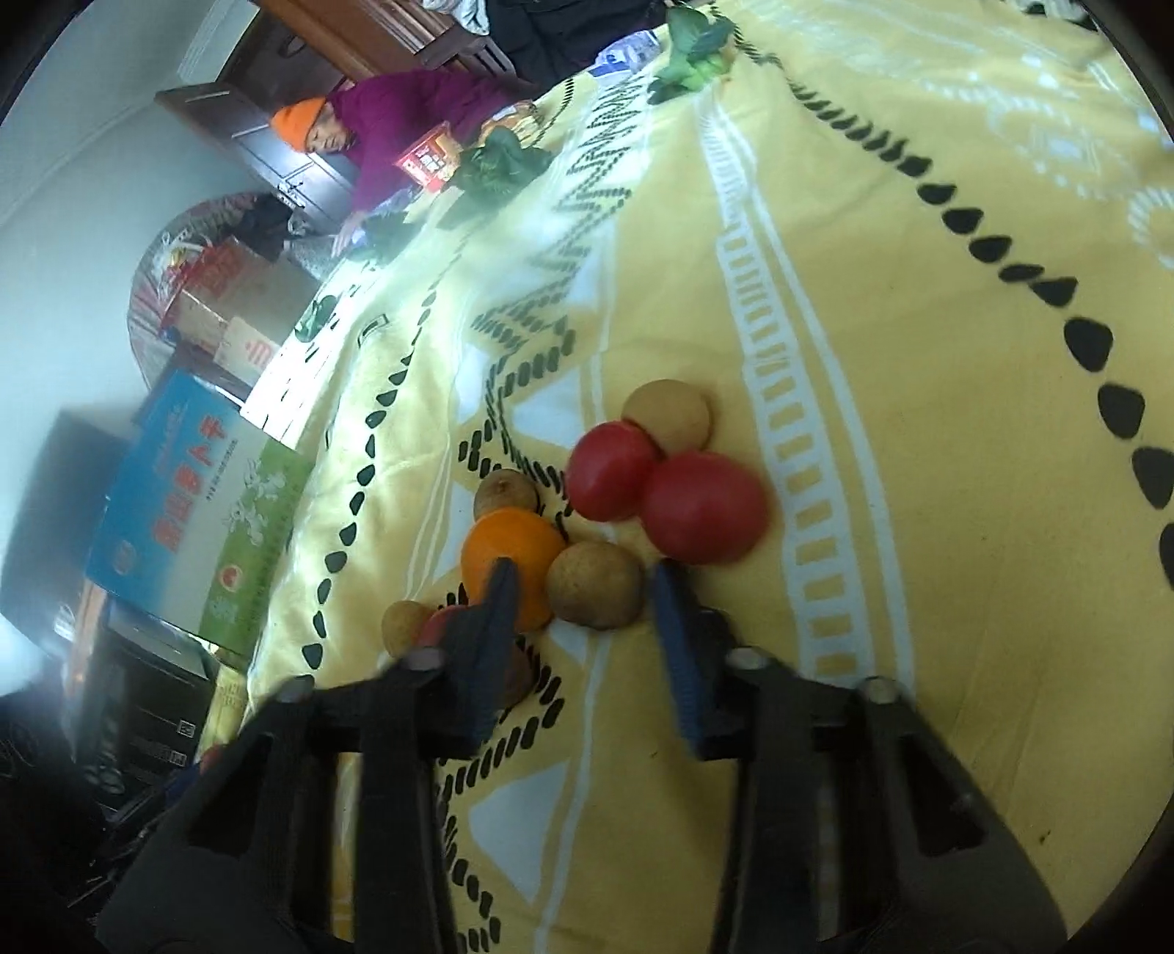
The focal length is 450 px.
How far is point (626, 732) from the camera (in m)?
0.095
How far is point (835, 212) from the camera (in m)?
0.127
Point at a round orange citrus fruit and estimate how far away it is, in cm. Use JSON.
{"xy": [515, 534], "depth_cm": 12.8}
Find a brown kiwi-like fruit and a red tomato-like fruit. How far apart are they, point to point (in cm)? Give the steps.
Brown kiwi-like fruit: pixel (593, 581), depth ≈ 11.0 cm
Red tomato-like fruit: pixel (703, 508), depth ≈ 9.7 cm
Gap in the image plane ≈ 3.1 cm
Depth gap = 11.0 - 9.7 = 1.3 cm
Straight-line distance = √(gap in the image plane² + depth gap²) = √(3.1² + 1.3²) = 3.4 cm
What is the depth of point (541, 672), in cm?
12.1
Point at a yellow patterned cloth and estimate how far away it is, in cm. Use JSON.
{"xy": [902, 240], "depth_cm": 10.4}
